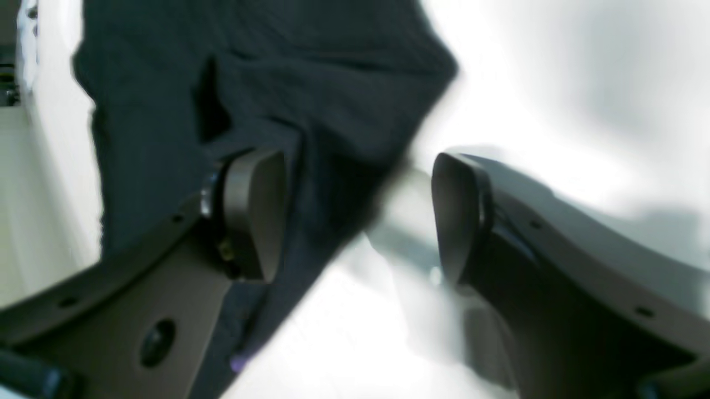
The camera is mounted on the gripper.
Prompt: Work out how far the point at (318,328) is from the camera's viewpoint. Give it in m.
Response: Approximately 0.190 meters

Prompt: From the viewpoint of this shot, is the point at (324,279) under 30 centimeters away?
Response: Yes

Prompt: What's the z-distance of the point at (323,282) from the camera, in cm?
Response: Approximately 17.2 centimeters

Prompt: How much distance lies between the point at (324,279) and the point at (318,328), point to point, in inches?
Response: Approximately 1.7 inches

